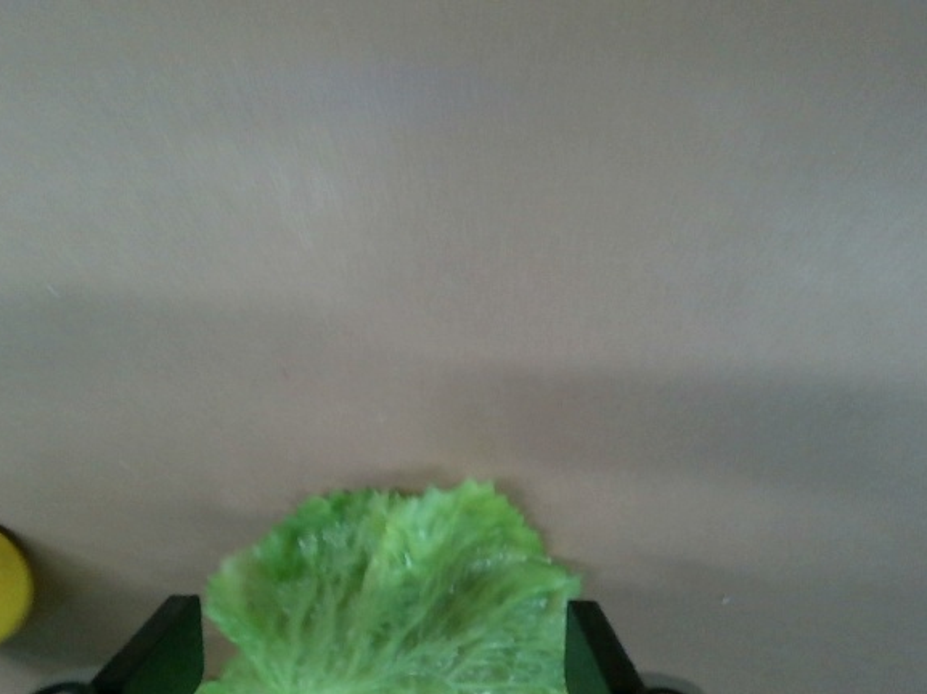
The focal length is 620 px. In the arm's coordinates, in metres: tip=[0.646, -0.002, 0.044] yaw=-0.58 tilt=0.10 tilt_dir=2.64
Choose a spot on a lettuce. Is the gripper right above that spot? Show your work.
Lettuce: at (396, 635)
Going straight down, the gripper lands at: (404, 565)
Offset right in the image ≈ -0.003 m
Offset up in the image ≈ -0.022 m
Image right, in the arm's axes = (cos(yaw), sin(yaw)) = (cos(-0.58), sin(-0.58)) = (0.836, -0.548)
Image up, in the arm's axes = (-sin(yaw), cos(yaw)) = (0.548, 0.836)
Move = offset right × image right + offset up × image up = -0.003 × (0.836, -0.548) + (-0.022) × (0.548, 0.836) = (-0.015, -0.017) m
Target = tip + move = (0.646, -0.002) + (-0.015, -0.017) = (0.631, -0.019) m
Length of the move = √((-0.015)² + (-0.017)²) = 0.023 m
Lined up (within 0.02 m)? 0.023 ≥ 0.02, so no
